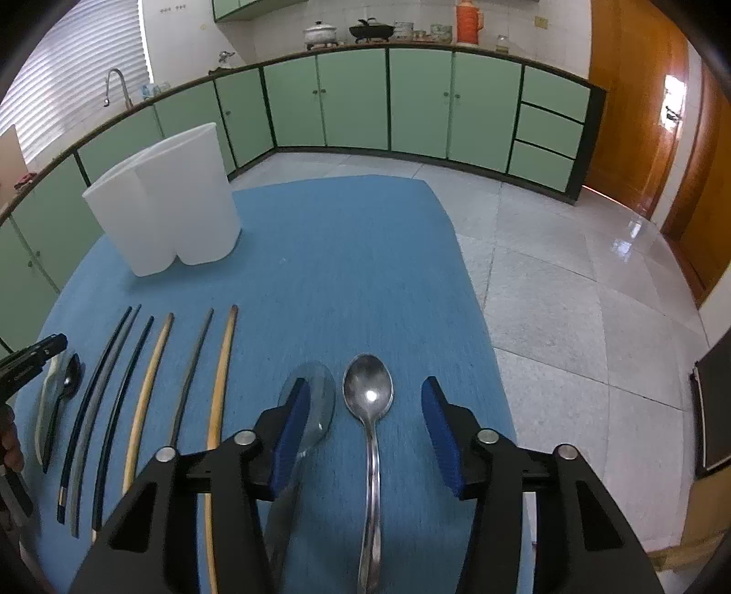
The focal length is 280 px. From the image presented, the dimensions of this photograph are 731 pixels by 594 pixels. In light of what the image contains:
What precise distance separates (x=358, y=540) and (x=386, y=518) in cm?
1.8

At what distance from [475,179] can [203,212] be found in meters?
1.592

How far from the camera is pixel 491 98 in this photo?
1044 millimetres

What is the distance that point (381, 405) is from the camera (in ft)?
0.483

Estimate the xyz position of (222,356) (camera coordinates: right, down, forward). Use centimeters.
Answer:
(-9.8, 3.1, 17.3)

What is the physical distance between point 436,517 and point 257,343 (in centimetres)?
15.5

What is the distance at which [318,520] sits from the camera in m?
0.112

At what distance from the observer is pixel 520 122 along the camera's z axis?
42.25 inches

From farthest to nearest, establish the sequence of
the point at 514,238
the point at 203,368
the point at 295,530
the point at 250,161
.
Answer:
the point at 250,161
the point at 514,238
the point at 203,368
the point at 295,530

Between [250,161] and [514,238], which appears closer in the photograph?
[514,238]

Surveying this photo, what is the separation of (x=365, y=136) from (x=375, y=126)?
108 mm

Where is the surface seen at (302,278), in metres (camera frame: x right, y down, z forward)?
(-0.051, -0.026, 0.220)

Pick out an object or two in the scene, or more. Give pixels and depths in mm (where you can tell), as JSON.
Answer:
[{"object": "steel spoon", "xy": [369, 397], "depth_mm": 149}, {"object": "black spoon", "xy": [68, 379]}, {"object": "clear spoon", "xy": [315, 402]}]

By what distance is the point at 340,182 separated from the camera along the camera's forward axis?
0.329 meters

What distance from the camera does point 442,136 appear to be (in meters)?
1.355

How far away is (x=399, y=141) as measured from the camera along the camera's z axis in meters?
1.492

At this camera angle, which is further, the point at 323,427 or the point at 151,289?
the point at 151,289

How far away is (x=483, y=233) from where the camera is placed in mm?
1077
